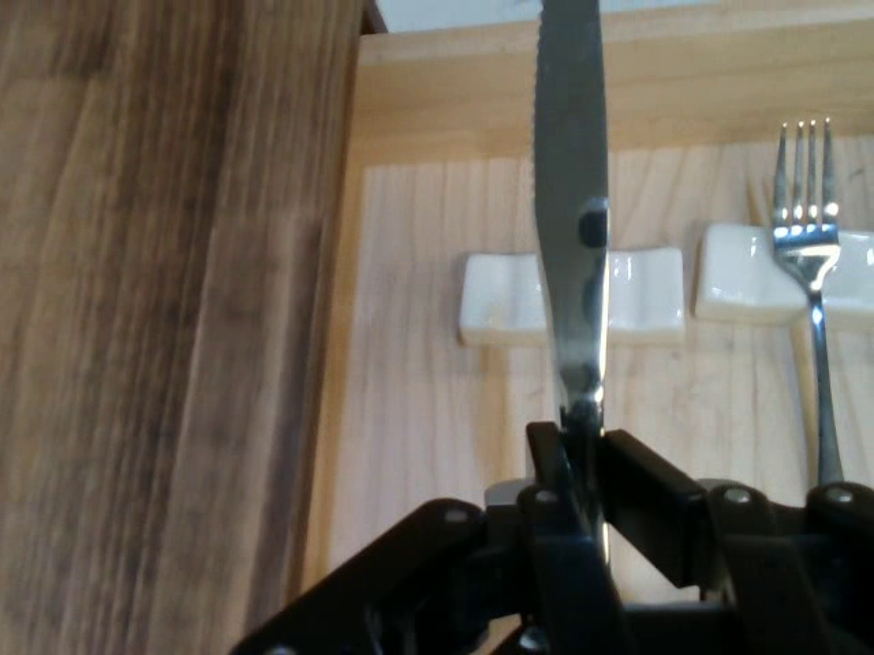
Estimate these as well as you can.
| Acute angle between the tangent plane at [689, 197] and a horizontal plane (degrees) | 0 |
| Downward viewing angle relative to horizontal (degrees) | 68 |
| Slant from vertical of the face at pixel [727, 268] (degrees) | 88 |
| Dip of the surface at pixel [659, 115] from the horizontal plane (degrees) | 87 |
